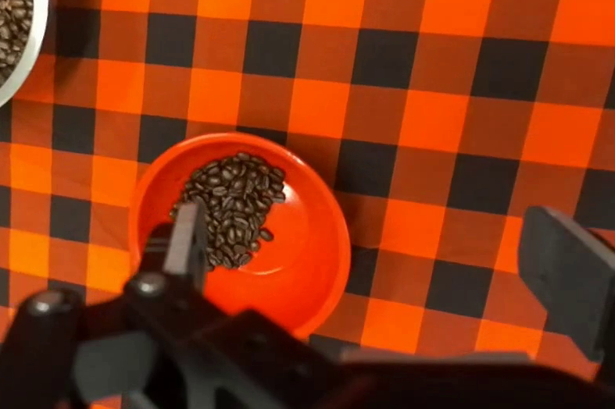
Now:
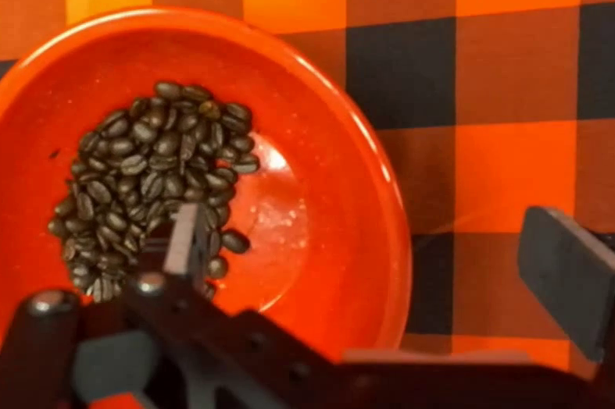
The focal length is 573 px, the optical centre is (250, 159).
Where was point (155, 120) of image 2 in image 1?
[234, 170]
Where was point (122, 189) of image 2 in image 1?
[212, 202]
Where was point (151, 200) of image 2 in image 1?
[226, 210]
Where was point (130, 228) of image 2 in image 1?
[212, 221]
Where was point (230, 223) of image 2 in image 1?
[264, 225]
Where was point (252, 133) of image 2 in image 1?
[283, 182]
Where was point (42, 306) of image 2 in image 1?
on the gripper
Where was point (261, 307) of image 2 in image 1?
[275, 270]
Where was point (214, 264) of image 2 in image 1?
[253, 245]
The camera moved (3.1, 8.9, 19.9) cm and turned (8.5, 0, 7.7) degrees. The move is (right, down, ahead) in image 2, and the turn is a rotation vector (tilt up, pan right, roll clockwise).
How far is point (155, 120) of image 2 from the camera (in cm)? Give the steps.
In image 1: (234, 170)
Lens distortion: small
With the camera's turn undone = (234, 170) rotated by (-8.5, 0, -7.7) degrees = (241, 258)
Disparity in y = 258 − 120 = 138 px
Pixels from centre = 258 − 159 = 99 px
Depth = (focal length × move down − pixels from centre × move ahead) ÷ disparity = (573 × 8.9 − 99 × 19.9) ÷ 138 = (5099.7 − 1970.1) ÷ 138 = 3129.6 ÷ 138 = 22.7 cm
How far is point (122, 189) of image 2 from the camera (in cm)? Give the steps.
In image 1: (212, 202)
Lens distortion: small
With the camera's turn undone = (212, 202) rotated by (-8.5, 0, -7.7) degrees = (223, 294)
Disparity in y = 294 − 189 = 105 px
Pixels from centre = 294 − 159 = 135 px
Depth = (focal length × move down − pixels from centre × move ahead) ÷ disparity = (573 × 8.9 − 135 × 19.9) ÷ 105 = (5099.7 − 2686.5) ÷ 105 = 2413.2 ÷ 105 = 23.0 cm
